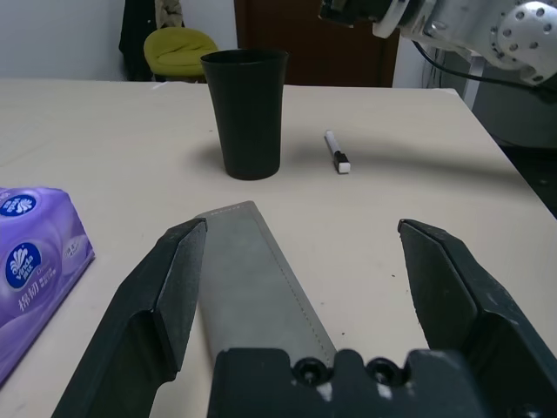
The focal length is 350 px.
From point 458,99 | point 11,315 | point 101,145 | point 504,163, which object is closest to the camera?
point 11,315

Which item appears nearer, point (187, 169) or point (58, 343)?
point (58, 343)

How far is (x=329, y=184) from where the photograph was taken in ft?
1.150

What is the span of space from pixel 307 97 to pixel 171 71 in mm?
1162

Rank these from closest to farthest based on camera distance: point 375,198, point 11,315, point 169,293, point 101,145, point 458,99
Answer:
point 169,293 < point 11,315 < point 375,198 < point 101,145 < point 458,99

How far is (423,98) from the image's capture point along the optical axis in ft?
1.906

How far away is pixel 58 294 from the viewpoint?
21.8 centimetres

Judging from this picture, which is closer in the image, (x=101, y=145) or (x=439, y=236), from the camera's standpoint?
(x=439, y=236)

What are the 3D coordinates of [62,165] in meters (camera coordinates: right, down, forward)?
(-0.261, -0.054, 0.410)

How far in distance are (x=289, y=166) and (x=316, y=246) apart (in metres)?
0.143

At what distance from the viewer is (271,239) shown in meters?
0.233

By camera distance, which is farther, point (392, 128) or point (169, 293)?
point (392, 128)

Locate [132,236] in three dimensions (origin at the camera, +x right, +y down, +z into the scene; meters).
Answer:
(-0.123, 0.022, 0.288)

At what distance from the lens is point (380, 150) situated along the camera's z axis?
1.363ft

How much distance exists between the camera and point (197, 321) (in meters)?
0.211

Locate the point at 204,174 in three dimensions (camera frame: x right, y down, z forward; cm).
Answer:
(-8.2, -4.0, 37.8)

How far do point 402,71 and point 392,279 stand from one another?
201.3 cm

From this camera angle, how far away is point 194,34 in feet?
5.575

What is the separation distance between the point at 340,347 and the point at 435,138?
0.343m

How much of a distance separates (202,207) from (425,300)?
24.9 cm

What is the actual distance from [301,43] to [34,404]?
6.521 ft

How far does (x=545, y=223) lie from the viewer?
281 millimetres

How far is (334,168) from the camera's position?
38.1 centimetres
